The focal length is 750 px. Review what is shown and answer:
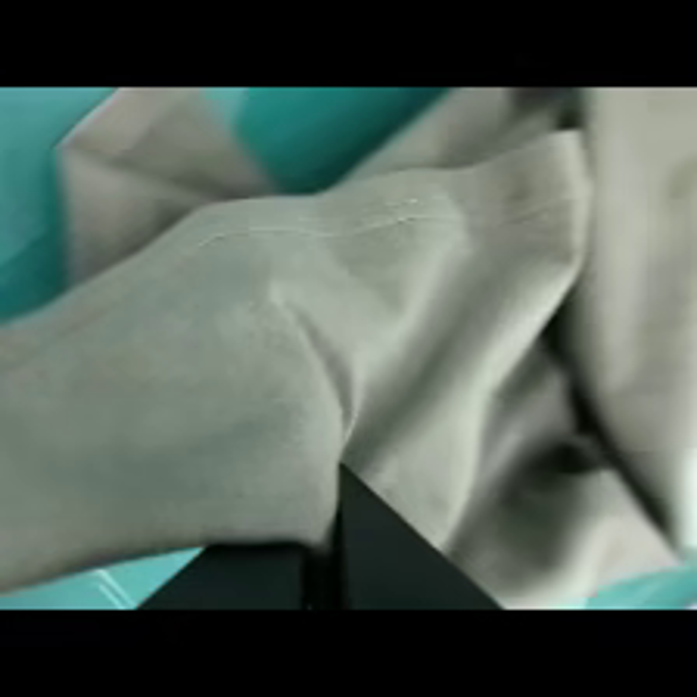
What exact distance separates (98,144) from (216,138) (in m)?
0.043

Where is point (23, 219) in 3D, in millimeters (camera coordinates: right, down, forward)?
(-96, -45, 238)

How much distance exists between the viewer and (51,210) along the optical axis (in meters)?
0.242

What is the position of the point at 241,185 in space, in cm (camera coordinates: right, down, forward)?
(-3.1, -6.5, 27.7)

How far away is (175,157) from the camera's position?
0.263m

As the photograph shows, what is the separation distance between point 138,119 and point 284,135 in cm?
5.7

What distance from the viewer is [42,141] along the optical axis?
23.8 centimetres

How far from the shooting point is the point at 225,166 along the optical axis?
273 mm

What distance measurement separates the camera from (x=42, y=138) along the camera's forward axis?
9.35 inches

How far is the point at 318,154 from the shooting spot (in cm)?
29.4

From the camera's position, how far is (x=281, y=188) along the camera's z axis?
0.286 meters

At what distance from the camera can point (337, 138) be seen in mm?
298

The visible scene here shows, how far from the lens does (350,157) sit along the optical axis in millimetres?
302

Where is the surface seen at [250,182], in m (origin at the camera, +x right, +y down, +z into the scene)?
(-0.028, -0.067, 0.279)
